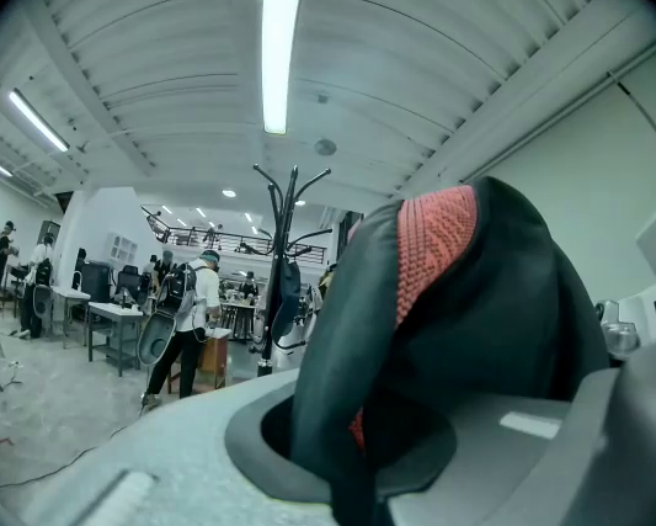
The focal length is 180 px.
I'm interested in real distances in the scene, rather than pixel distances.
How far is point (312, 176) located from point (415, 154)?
4.414 feet

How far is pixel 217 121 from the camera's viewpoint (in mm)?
1546

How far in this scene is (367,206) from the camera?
2712 mm

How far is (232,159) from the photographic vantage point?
84.44 inches

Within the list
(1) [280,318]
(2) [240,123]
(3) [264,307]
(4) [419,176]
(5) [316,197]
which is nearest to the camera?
(1) [280,318]

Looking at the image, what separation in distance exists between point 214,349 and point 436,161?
3.07 meters

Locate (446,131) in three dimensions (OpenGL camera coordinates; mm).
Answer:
(1140, 1316, -1438)

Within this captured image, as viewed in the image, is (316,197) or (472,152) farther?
(316,197)

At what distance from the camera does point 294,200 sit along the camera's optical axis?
725 millimetres

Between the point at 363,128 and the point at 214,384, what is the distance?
3.00 metres

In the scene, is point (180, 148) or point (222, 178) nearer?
point (180, 148)

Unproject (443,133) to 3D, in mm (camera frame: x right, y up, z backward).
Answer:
(1134, 1312, -1479)

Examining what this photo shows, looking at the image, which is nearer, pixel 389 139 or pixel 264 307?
pixel 264 307

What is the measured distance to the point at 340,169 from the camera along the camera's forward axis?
226.2cm

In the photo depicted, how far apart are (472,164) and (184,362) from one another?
11.245 feet

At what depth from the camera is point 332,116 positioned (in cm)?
152.8

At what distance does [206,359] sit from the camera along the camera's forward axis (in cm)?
157.6

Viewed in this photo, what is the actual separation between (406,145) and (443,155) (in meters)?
0.40

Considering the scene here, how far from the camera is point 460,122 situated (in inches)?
51.16

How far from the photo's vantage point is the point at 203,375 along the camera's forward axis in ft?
5.04

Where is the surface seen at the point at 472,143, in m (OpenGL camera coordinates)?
(1.300, 1.121, -1.290)

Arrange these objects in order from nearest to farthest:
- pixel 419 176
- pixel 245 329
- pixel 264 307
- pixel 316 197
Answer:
1. pixel 264 307
2. pixel 419 176
3. pixel 316 197
4. pixel 245 329

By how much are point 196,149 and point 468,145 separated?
3038mm
